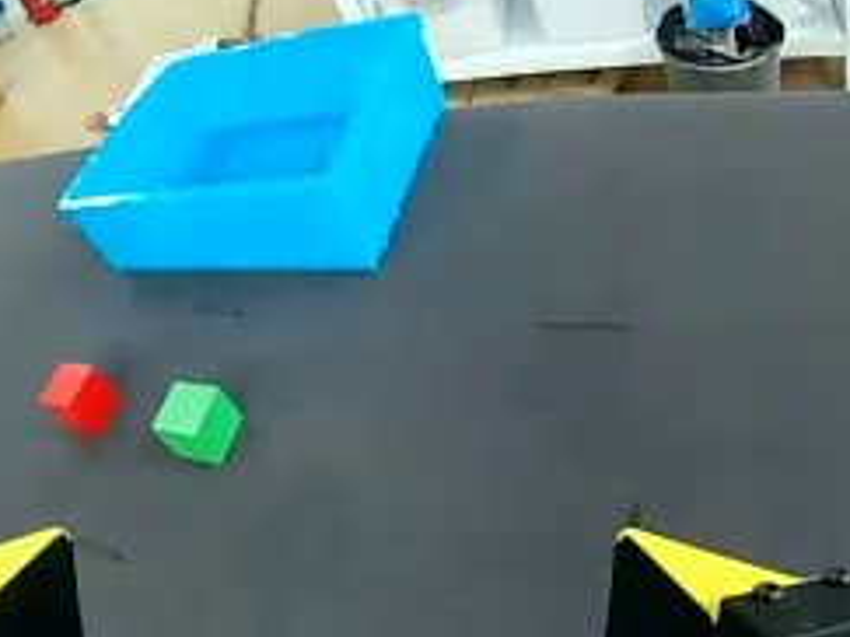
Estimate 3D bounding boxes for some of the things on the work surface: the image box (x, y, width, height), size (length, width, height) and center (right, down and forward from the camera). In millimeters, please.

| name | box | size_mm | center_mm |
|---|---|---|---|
| green cube | [150, 382, 91, 84] | [33, 33, 27] | [-113, 57, 362] |

